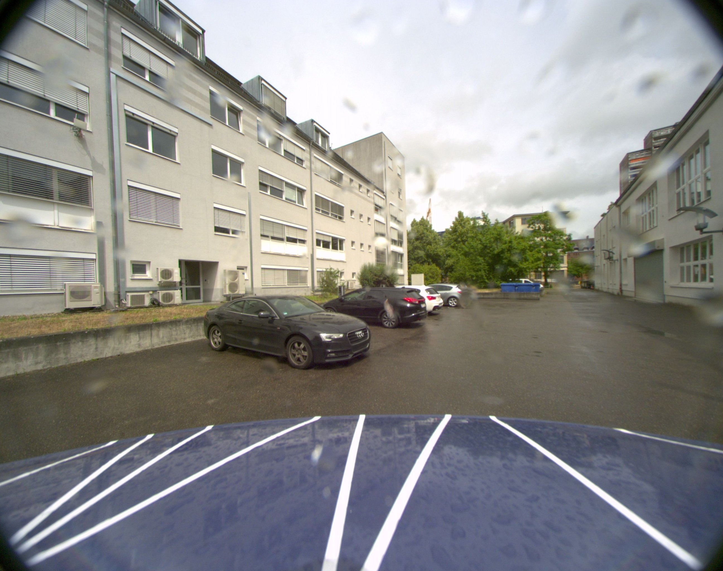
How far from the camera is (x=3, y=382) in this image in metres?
4.54

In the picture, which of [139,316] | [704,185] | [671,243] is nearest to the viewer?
[139,316]

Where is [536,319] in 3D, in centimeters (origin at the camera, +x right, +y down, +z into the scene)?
(750, 133, 1100)

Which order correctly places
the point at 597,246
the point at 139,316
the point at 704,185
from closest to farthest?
1. the point at 139,316
2. the point at 704,185
3. the point at 597,246

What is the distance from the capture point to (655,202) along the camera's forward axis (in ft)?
53.9

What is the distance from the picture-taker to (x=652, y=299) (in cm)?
1645

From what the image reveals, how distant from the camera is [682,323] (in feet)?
28.4

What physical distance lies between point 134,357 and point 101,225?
6867 mm

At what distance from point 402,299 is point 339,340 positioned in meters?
4.56

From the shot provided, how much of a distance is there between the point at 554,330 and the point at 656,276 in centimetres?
1407

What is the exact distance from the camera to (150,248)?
1089 cm

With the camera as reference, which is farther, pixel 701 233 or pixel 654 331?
pixel 701 233

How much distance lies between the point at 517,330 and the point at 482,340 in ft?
7.29

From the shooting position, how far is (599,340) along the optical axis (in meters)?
7.14

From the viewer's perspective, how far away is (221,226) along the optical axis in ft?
44.6

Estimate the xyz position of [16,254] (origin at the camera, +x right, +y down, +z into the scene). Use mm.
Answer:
(-10862, -1061, 7965)

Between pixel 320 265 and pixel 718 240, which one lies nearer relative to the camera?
pixel 718 240

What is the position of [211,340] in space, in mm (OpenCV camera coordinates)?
(-3727, 1271, 6244)

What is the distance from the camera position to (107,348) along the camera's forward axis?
5713 mm

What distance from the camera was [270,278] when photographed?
1639 centimetres

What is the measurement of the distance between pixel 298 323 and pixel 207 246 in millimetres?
10462

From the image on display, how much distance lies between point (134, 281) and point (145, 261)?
3.03 ft
